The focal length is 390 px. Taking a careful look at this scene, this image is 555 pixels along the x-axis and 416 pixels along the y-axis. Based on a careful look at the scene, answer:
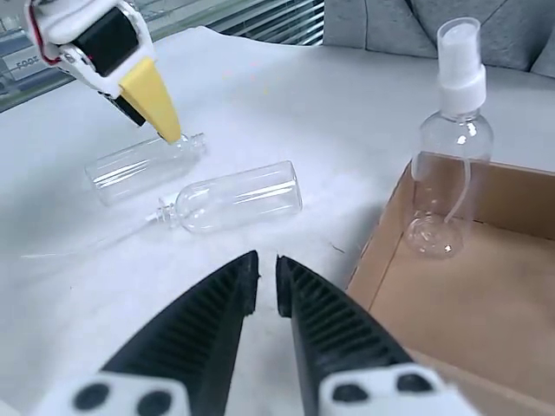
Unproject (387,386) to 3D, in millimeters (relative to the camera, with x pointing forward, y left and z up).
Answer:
(82, -21, -37)

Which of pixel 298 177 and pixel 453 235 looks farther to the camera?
pixel 298 177

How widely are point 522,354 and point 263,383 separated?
0.14 meters

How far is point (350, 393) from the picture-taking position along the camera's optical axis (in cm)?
8.2

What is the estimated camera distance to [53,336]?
0.26 m

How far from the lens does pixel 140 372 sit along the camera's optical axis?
8.0 centimetres

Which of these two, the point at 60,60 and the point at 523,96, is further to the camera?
the point at 523,96

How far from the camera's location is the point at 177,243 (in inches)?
12.03

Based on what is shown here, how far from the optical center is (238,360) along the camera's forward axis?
0.23 metres

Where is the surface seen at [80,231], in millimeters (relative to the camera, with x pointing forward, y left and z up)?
(328, 171, -20)

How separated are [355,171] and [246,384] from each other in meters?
0.20

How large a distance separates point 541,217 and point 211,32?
1.960 feet

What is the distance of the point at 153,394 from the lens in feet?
0.23

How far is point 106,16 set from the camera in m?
0.20

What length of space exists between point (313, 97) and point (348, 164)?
140mm

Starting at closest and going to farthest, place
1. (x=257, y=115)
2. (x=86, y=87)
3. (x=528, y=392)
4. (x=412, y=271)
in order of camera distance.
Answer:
(x=528, y=392)
(x=412, y=271)
(x=257, y=115)
(x=86, y=87)

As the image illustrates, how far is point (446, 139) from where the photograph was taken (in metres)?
0.21

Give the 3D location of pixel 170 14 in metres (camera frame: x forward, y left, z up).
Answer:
(0.730, 0.212, 0.360)

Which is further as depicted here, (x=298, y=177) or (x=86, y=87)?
(x=86, y=87)

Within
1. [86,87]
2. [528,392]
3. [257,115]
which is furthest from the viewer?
[86,87]

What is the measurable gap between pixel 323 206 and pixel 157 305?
0.15 m

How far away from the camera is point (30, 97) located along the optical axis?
569 millimetres

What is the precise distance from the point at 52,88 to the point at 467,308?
0.62m
